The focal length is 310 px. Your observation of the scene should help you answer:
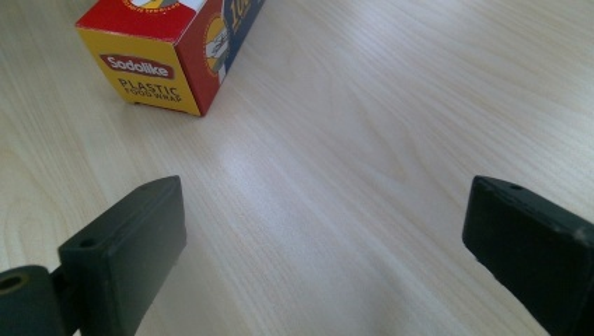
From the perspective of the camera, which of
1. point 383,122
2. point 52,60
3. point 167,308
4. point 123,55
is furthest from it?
point 52,60

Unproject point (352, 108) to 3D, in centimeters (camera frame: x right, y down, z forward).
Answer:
(3.5, -3.7, 18.9)

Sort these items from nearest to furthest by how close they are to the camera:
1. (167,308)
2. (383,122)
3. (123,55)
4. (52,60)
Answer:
(167,308) < (123,55) < (383,122) < (52,60)

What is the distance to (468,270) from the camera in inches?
5.54

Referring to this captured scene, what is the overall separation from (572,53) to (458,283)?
0.661 feet

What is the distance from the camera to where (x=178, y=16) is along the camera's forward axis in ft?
0.492

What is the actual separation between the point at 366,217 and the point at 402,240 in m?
0.020

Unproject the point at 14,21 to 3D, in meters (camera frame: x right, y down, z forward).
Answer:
(-0.211, -0.109, 0.228)

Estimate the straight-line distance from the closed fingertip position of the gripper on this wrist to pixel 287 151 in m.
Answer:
0.063

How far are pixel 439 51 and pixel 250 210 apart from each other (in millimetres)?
177

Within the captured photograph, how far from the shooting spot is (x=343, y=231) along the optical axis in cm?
14.9

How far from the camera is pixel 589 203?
6.24 inches

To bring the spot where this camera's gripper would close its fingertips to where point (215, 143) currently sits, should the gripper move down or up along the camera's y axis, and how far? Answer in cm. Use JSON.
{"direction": "up", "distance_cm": 2.0}

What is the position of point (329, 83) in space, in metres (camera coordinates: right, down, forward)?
(0.022, -0.055, 0.200)

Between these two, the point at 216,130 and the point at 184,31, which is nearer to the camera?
the point at 184,31

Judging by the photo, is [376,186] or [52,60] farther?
[52,60]

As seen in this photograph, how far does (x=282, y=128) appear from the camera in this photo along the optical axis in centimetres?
18.1

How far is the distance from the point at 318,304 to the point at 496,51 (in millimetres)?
216

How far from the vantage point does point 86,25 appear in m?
0.147

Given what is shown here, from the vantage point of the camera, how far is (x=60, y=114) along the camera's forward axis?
18.4cm

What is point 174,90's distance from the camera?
16.8 centimetres

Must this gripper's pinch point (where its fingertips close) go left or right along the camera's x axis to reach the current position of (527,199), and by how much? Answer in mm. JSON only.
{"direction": "right", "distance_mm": 48}

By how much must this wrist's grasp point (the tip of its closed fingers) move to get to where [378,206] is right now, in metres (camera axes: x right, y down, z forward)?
(0.034, 0.013, 0.044)

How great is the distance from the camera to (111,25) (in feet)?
0.480

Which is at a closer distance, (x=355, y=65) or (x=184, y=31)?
(x=184, y=31)

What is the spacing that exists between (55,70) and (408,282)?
0.823ft

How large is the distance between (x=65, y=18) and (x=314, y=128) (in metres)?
0.213
